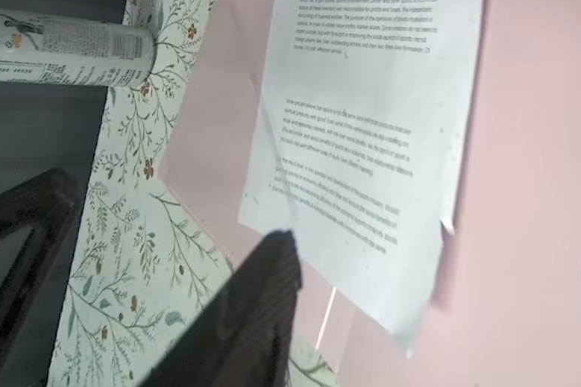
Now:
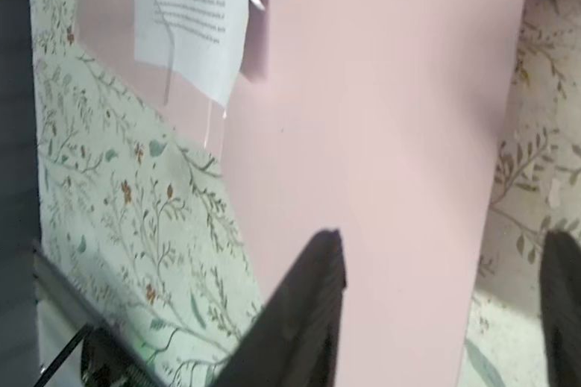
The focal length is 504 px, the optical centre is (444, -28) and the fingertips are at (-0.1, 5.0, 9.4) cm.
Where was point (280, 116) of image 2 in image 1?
[467, 360]
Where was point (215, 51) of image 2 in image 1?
[379, 260]
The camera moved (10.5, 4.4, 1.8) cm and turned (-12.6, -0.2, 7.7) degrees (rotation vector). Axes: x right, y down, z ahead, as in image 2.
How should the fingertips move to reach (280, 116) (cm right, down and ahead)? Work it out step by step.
Match in image 1: (467, 360)
Lens distortion: small
Corrected for the turn = (467, 360) rotated by (12.6, 0.2, -7.7) degrees = (504, 202)
Parallax in x = 504 - 280 = 224 px
Pixels from centre = 504 - 444 = 60 px
Depth = (focal length · move right - pixels from centre · move ahead) / parallax = (504 · 10.5 - 60 · 1.8) / 224 = (5292 - 108) / 224 = 5184 / 224 = 23.1 cm
Right of the camera ≈ -7.5 cm
Down from the camera ≈ 6.2 cm
From the fingertips = (right, down, depth) - fingertips = (-7.5, 6.2, 23.1) - (-0.1, 5.0, 9.4) = (-7.4, 1.2, 13.7) cm
Between the fingers? no
